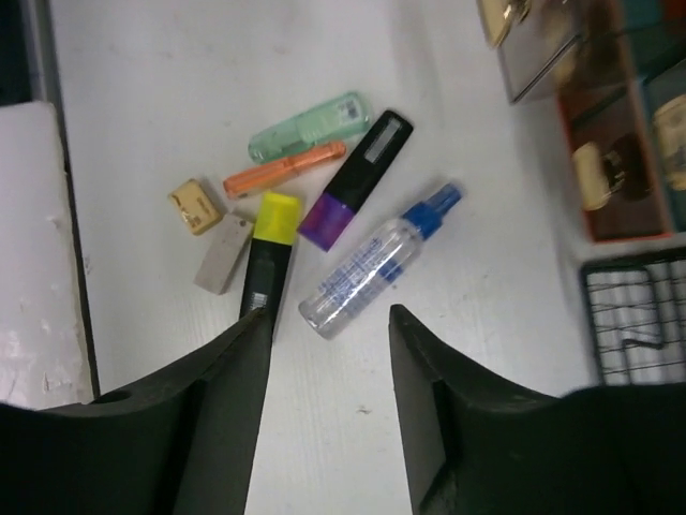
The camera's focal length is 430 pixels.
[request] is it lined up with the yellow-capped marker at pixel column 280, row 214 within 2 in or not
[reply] No.
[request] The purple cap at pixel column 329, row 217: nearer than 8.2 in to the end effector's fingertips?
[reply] Yes.
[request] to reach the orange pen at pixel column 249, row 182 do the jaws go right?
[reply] No.
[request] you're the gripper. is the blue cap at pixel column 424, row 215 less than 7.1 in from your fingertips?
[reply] Yes.
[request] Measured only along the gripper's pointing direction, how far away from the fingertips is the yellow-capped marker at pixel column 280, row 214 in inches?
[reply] 4.8
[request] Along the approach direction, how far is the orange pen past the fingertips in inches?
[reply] 5.2
